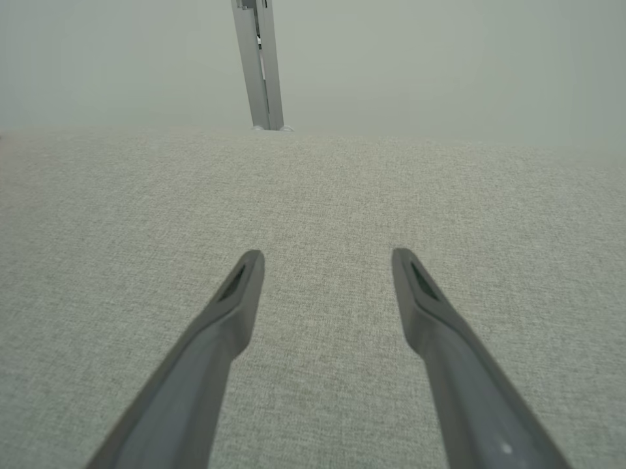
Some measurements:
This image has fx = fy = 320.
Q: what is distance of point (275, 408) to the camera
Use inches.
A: Approximately 5.7 in.
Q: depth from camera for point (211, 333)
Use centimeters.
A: Looks like 7.5 cm.
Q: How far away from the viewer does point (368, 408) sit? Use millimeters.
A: Estimated at 144 mm.
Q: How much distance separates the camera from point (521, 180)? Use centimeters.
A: I'd say 28.4 cm.
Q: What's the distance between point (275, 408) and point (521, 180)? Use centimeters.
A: It comes to 27.8 cm.
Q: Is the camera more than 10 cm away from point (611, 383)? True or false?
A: true
